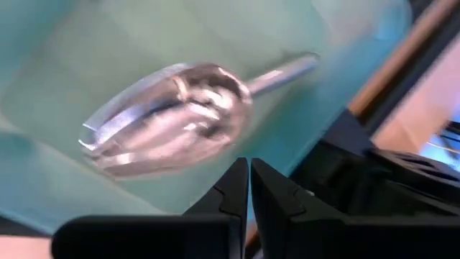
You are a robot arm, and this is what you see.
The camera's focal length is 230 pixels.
alignment offset from the gripper axis to the steel spoon located at (x=172, y=114) ... left by 1.8 inches, up by 0.4 inches
axial distance tip to the steel spoon located at (x=172, y=114) ... 1.9 inches
